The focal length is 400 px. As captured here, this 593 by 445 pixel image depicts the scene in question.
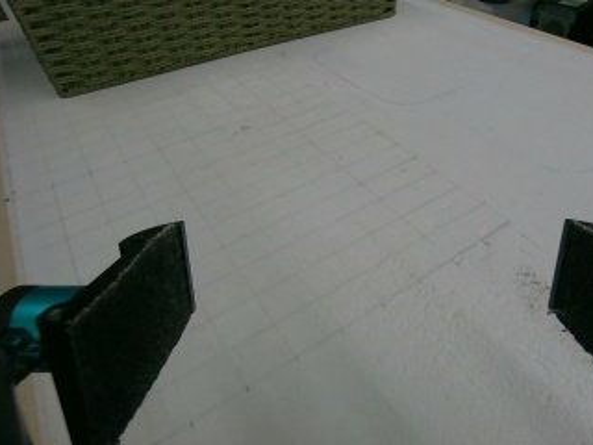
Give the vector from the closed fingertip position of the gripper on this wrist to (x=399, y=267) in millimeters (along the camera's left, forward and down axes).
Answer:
(-36, 94, 17)

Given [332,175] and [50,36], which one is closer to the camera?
[332,175]

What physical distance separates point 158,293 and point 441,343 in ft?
0.45

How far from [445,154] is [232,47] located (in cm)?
25.7

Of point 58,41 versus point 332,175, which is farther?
point 58,41

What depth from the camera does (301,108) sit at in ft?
1.09

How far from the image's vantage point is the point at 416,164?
26.8 centimetres

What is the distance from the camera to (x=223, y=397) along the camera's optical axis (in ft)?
0.54

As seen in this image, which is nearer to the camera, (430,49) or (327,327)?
(327,327)

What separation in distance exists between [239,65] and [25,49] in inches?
10.34

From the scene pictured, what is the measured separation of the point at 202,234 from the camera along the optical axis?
0.24 meters

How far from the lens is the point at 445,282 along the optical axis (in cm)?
19.6

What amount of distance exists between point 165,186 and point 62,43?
7.17 inches

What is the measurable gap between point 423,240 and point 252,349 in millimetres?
108

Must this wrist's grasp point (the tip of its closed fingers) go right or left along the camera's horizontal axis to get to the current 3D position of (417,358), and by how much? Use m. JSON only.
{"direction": "right", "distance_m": 0.035}

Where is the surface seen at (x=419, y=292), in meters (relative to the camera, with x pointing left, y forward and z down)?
(-0.061, 0.194, 0.034)

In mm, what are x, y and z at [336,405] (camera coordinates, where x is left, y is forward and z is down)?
(-16, 159, 72)

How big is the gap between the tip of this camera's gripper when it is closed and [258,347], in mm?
91

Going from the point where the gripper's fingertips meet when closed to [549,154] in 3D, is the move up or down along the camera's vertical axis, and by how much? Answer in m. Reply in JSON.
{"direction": "up", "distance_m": 0.053}

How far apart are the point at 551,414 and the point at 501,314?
46 millimetres

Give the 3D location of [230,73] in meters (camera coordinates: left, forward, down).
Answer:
(0.062, 0.391, -0.143)

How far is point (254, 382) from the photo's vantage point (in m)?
0.17

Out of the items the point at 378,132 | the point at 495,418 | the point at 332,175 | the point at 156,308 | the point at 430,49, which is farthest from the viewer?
the point at 430,49

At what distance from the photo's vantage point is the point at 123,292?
0.227 ft

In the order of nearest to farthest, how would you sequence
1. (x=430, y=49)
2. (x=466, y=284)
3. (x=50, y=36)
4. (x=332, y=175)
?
(x=466, y=284) < (x=332, y=175) < (x=50, y=36) < (x=430, y=49)

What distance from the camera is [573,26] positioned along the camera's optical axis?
3.413ft

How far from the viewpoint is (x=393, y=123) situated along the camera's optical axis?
1.005 feet
